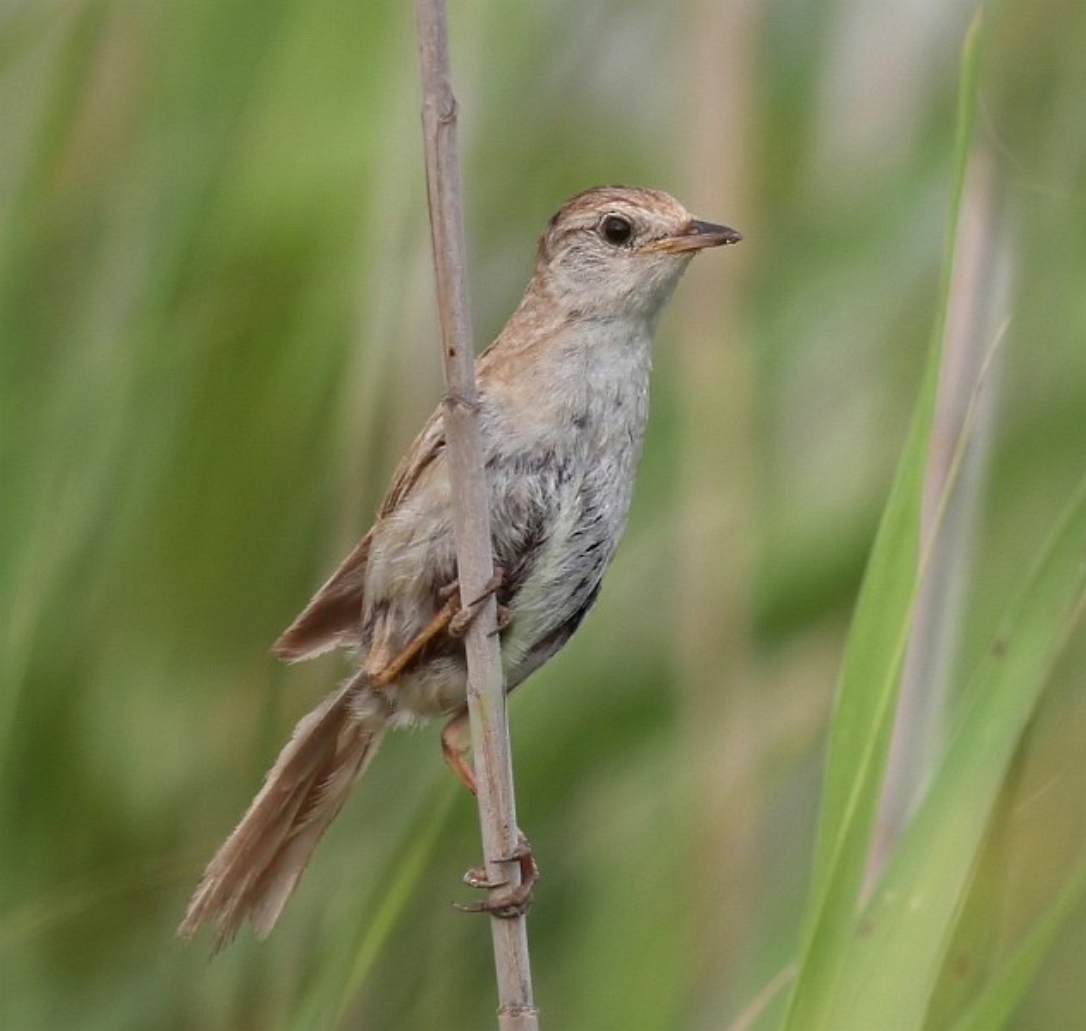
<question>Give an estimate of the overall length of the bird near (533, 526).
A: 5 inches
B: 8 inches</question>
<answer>A</answer>
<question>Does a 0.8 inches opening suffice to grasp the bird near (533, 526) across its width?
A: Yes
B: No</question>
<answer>B</answer>
